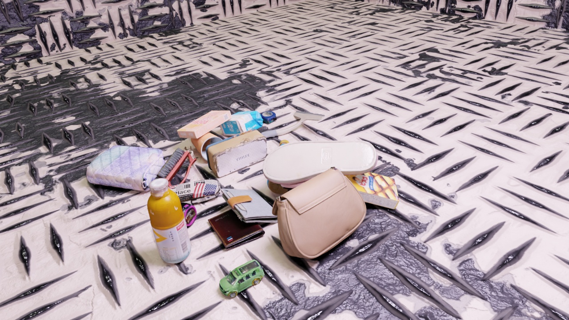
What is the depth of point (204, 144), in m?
1.204
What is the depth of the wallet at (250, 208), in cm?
96.3
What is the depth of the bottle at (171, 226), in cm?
83.2
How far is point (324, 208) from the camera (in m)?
0.811
